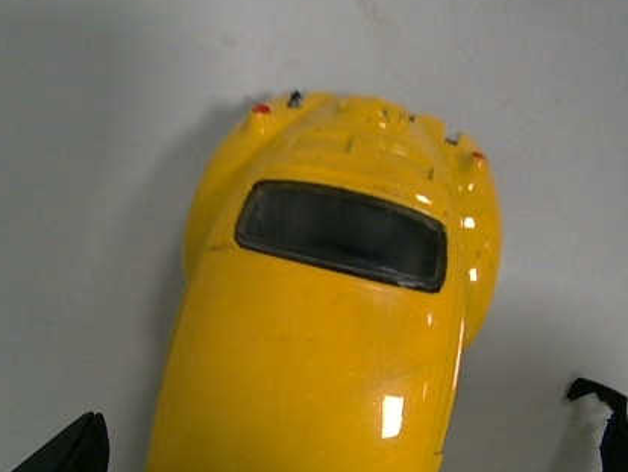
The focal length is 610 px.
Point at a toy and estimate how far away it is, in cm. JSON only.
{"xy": [326, 387], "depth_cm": 7.2}
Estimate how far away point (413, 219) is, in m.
0.076
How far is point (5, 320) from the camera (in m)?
0.115
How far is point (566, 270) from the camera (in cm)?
10.6
